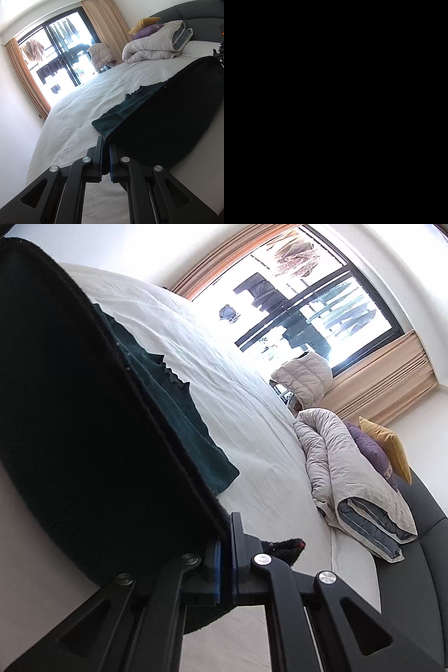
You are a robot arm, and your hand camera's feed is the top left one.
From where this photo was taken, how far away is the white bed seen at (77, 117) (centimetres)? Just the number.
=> 58.5
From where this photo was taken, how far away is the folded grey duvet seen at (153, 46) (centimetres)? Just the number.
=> 91.1
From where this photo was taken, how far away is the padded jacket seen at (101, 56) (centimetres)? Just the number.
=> 197.6
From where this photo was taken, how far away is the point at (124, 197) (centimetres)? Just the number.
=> 17.1
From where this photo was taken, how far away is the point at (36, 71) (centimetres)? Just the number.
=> 277.3
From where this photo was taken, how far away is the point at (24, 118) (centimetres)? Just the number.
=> 132.5
